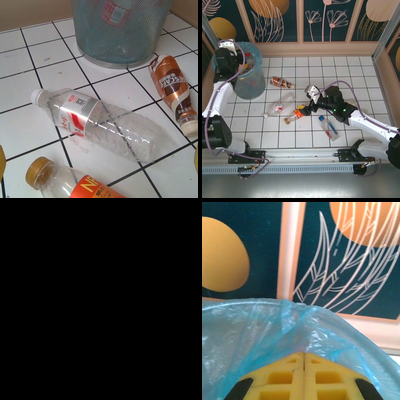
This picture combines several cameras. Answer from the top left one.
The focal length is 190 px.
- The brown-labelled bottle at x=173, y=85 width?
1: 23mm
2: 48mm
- 2
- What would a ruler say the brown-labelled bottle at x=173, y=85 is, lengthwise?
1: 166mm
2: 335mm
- 1
